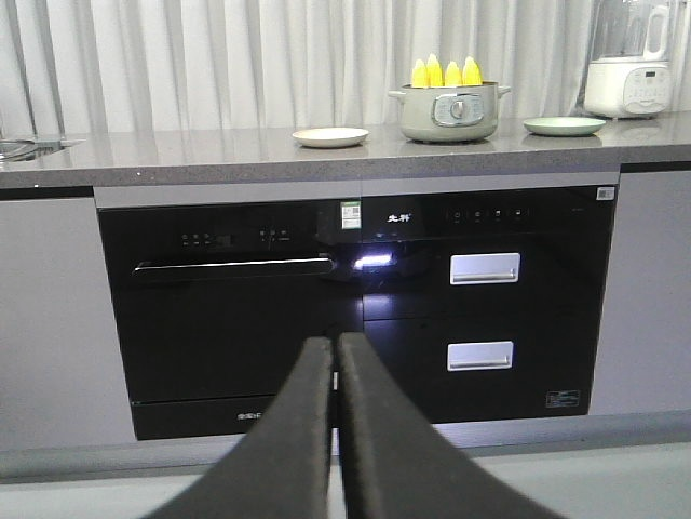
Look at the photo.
(1) Please give distance of point (x=376, y=105) from point (x=559, y=69). Use centimetres.
Solution: 60 cm
(2) Please give distance of point (x=578, y=67) from point (x=434, y=330). Use centimetres.
Solution: 103 cm
(3) Please give distance of point (x=123, y=54) from point (x=563, y=255). Use centimetres.
Solution: 143 cm
(4) Verify: point (x=123, y=54) has smaller depth from the camera than point (x=434, y=330). Reply YES or NO.
Solution: NO
(5) depth of point (x=559, y=69)
Use centimetres.
Solution: 175 cm
(6) How far does the camera sit from point (x=563, y=255) in centimetres?
Solution: 128 cm
